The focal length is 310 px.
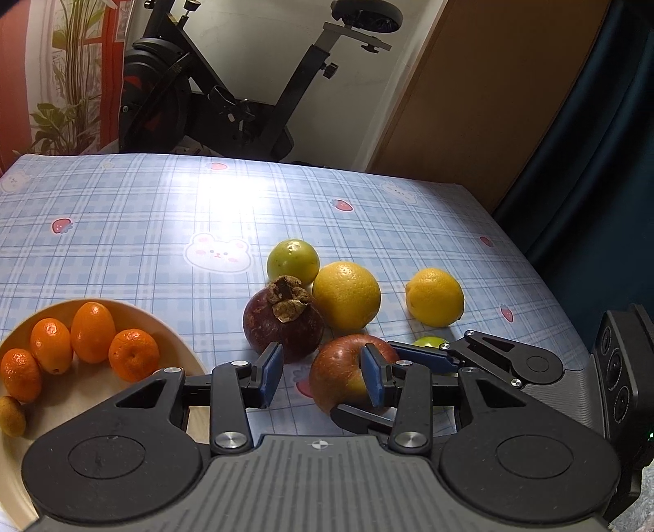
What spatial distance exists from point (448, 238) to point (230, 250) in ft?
1.04

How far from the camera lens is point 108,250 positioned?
0.796 ft

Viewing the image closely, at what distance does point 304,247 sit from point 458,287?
0.15m

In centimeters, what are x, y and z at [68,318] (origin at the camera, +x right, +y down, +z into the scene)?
(-18.9, 3.1, 17.0)

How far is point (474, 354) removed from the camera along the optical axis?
0.633 ft

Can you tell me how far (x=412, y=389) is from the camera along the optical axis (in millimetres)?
83

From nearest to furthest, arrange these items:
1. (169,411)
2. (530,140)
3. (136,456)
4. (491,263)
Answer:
1. (136,456)
2. (169,411)
3. (491,263)
4. (530,140)

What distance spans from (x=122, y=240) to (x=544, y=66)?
30.25 inches

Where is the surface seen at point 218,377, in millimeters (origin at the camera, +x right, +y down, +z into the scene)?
(-33, 32, 90)

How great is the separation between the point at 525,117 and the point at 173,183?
66.3cm

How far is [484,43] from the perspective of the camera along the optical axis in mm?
390

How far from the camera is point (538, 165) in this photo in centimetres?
51.6

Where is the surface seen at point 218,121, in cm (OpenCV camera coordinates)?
(-35.0, -52.9, 90.4)

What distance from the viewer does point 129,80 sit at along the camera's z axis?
761 mm

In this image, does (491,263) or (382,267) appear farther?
(491,263)

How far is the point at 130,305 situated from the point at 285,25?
118.2 cm

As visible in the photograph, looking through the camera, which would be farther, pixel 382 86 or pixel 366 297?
pixel 382 86

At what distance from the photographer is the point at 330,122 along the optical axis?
114.6cm

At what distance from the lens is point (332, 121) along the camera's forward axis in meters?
1.14

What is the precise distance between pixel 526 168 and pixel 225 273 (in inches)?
26.07

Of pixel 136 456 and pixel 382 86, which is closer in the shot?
pixel 136 456

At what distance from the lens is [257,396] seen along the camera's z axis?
0.10 m

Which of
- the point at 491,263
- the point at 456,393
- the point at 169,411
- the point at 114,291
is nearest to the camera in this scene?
the point at 169,411
